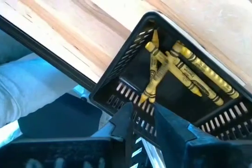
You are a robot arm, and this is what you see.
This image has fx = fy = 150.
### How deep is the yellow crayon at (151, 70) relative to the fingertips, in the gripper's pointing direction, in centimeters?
About 7.9 centimeters.

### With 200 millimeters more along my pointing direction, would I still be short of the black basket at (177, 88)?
Nope.

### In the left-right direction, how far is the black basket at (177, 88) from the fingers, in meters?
Right: 0.046 meters.

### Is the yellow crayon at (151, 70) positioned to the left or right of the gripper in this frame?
Right.

